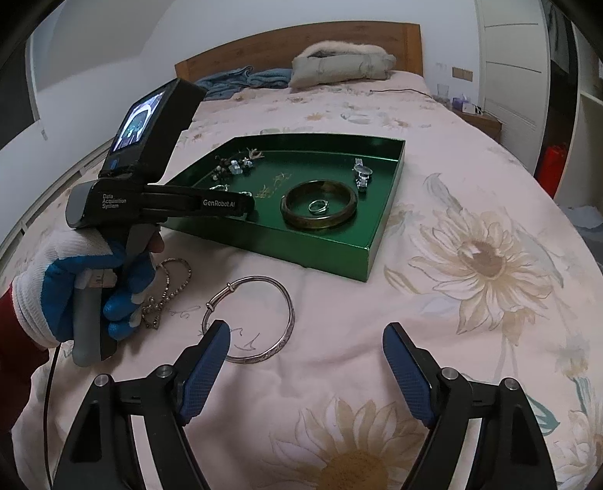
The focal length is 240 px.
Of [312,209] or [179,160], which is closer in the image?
[312,209]

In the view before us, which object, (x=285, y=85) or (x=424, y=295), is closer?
(x=424, y=295)

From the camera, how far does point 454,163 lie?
0.280 meters

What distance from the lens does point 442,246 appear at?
17.0 centimetres

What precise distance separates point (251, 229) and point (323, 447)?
0.160 m

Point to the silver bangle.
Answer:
[250,319]

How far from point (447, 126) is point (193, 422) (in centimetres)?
68.3

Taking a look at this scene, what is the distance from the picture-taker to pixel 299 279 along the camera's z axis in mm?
177

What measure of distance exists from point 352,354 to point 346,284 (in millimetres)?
54

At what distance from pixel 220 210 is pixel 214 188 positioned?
0.178m

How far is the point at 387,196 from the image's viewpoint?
0.613ft

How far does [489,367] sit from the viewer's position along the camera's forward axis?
94 mm

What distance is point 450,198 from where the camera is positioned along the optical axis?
21.2 cm

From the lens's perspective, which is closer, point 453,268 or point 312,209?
point 453,268

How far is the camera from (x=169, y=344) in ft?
0.482

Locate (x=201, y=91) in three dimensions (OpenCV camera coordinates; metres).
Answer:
(-0.071, -0.111, 0.134)

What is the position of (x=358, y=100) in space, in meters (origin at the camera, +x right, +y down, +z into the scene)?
(0.201, -0.526, 0.732)

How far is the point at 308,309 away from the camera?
157 mm

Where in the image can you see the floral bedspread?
(474,267)
